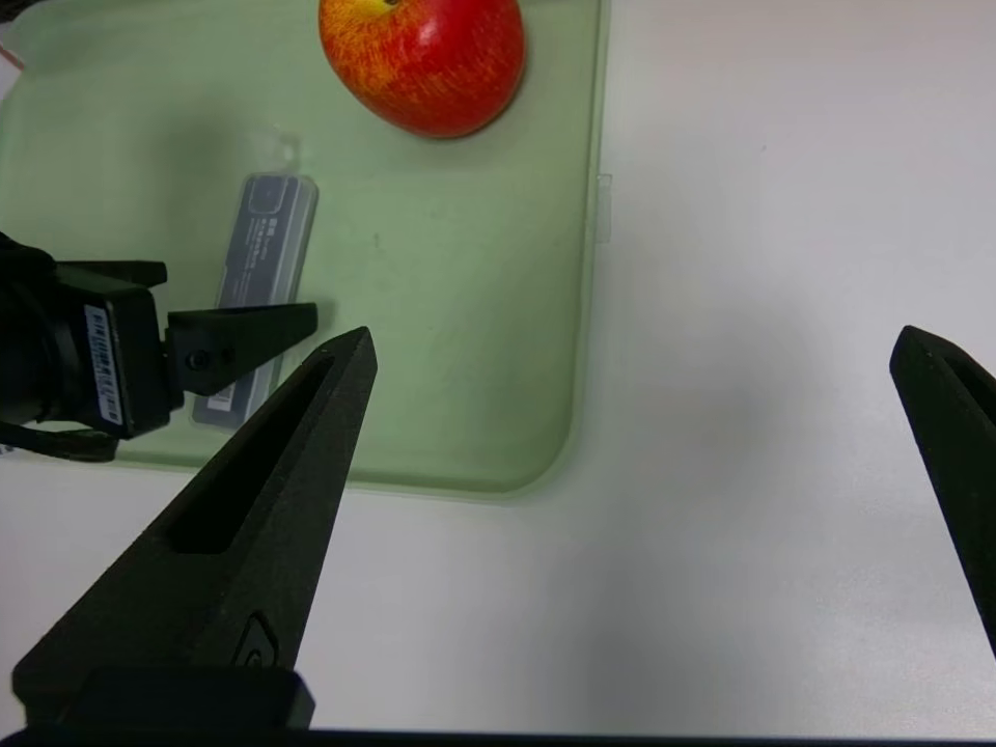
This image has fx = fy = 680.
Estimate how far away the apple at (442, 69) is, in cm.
27.2
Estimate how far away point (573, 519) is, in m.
0.268
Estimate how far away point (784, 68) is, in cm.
27.6
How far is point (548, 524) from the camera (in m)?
0.271
